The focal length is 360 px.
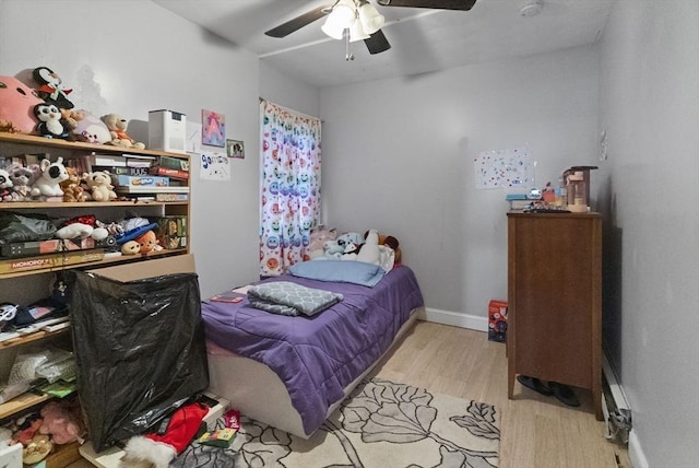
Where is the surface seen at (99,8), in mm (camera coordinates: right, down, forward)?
(-1429, -1291, 2039)

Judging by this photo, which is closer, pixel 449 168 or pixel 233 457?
pixel 233 457

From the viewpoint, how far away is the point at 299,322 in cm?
196

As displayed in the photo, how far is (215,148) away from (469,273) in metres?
2.49

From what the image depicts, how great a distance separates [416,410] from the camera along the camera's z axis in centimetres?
210

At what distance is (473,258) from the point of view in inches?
132

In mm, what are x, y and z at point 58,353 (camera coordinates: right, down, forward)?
(-1430, 588, 1750)

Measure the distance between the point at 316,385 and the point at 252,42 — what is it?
8.55 ft

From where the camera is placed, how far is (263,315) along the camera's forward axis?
2.04m

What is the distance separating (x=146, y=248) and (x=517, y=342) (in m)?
2.27

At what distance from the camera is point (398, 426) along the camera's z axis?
195cm

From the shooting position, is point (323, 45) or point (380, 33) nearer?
point (380, 33)

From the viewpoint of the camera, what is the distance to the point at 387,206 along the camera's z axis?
3.74 meters

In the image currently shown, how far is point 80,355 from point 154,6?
7.00 feet

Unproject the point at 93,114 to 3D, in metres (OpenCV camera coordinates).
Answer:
(-1.46, -0.68, 2.03)

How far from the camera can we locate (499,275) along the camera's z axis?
128 inches

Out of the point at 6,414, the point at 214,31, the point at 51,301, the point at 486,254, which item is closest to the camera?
the point at 6,414

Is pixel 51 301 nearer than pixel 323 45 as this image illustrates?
Yes

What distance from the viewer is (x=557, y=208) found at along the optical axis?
7.13 ft

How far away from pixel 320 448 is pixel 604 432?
1.48m

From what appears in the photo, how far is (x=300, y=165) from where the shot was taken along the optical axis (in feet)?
12.2

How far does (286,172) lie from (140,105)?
1.47m

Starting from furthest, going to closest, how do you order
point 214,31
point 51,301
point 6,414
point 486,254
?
1. point 486,254
2. point 214,31
3. point 51,301
4. point 6,414
